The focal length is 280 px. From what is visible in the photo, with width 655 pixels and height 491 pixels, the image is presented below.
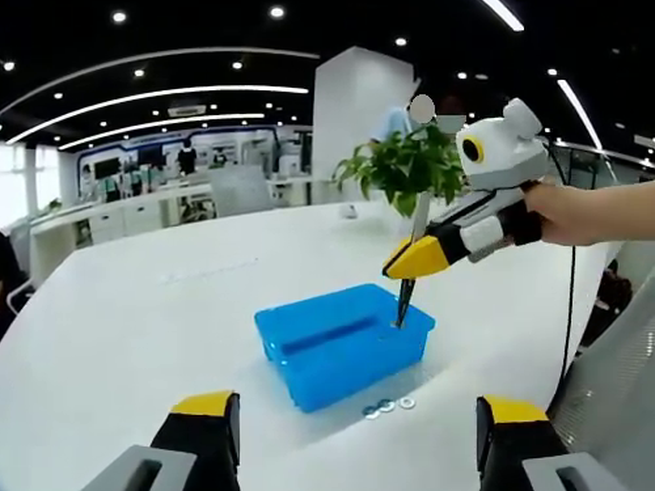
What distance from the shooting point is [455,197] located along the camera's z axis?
0.748 metres

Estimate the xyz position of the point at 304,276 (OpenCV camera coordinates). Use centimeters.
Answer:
(-4.4, 5.9, 52.2)

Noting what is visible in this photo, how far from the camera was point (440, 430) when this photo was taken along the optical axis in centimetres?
19.1

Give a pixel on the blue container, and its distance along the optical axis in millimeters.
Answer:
[343,345], 320 millimeters

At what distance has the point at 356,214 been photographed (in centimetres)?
103.8

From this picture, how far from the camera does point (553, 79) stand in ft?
7.174

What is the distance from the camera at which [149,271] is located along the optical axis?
556mm

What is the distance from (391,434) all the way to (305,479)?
85 millimetres

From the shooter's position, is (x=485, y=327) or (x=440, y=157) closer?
(x=485, y=327)

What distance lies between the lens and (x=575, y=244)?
187mm

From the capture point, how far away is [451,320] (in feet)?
1.197

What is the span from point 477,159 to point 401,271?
12.3 centimetres

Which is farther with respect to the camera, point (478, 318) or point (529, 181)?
point (478, 318)

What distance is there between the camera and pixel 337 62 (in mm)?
2802

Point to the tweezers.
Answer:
[401, 303]

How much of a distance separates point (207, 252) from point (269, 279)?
0.265 meters

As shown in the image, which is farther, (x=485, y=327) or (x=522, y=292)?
(x=522, y=292)

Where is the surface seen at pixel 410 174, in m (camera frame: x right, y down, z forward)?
(0.219, -0.192, 0.703)

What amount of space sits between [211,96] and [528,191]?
5.330 metres
